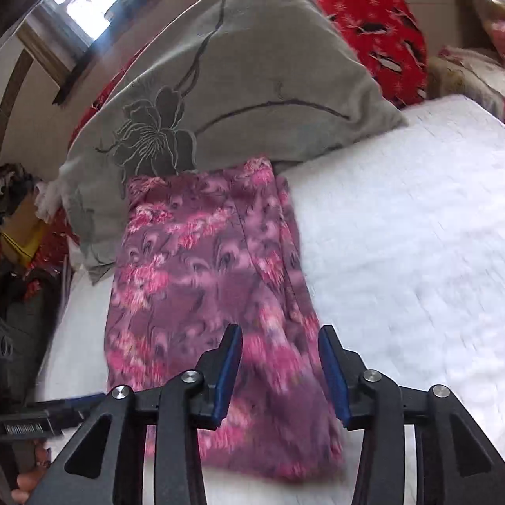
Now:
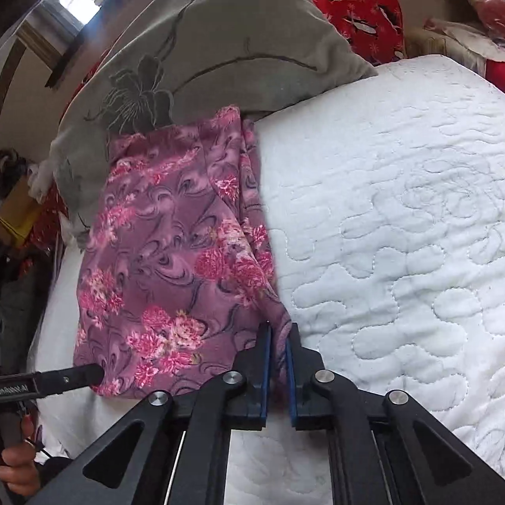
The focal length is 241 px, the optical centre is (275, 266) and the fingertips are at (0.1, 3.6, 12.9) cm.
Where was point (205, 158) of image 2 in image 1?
[243, 226]
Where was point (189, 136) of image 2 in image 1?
[218, 190]
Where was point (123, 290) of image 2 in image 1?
[164, 363]
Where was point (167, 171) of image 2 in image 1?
[199, 232]
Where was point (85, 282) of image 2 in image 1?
[114, 343]
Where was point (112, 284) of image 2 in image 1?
[149, 353]
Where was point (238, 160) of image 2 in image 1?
[278, 233]
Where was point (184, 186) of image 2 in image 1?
[225, 261]
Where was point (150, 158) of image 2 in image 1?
[174, 208]
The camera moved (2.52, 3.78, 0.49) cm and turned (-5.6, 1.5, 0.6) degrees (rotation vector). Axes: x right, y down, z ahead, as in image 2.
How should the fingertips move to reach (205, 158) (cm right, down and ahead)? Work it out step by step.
In image 1: (243, 226)
Lens distortion: too large to triangulate
Estimated depth ≈ 20.0 cm
Right of the camera ≈ -6.4 cm
Down from the camera ≈ -9.9 cm
Offset = (right, down, depth) − fingertips = (-6.4, -9.9, 20.0) − (0.1, 3.6, 12.9) = (-6.5, -13.5, 7.1) cm
Would closing now pinch that exact spot? no
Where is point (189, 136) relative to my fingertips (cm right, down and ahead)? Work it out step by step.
In image 1: (218, 190)
Lens distortion: too large to triangulate
Estimated depth ≈ 23.0 cm
Right of the camera ≈ -9.7 cm
Down from the camera ≈ -14.7 cm
Offset = (right, down, depth) − fingertips = (-9.7, -14.7, 23.0) − (0.1, 3.6, 12.9) = (-9.8, -18.3, 10.1) cm
Would closing now pinch that exact spot? no
